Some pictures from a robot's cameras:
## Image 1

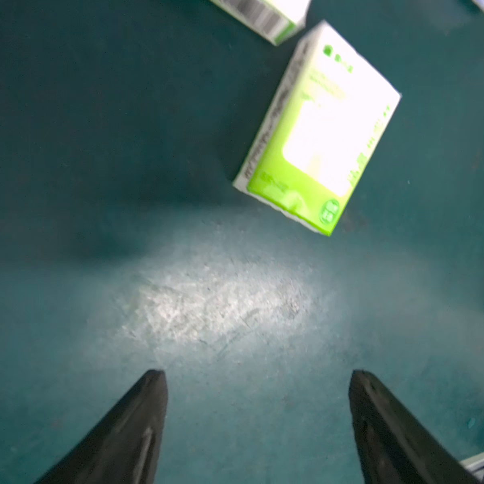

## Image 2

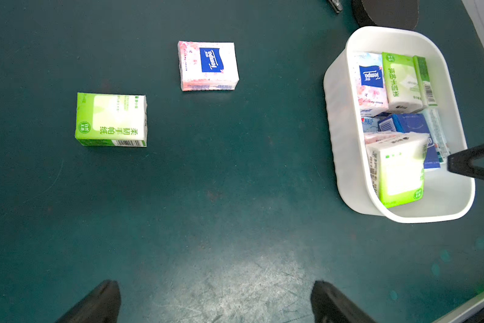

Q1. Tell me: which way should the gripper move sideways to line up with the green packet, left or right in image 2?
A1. Left.

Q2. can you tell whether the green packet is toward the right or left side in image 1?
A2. Right.

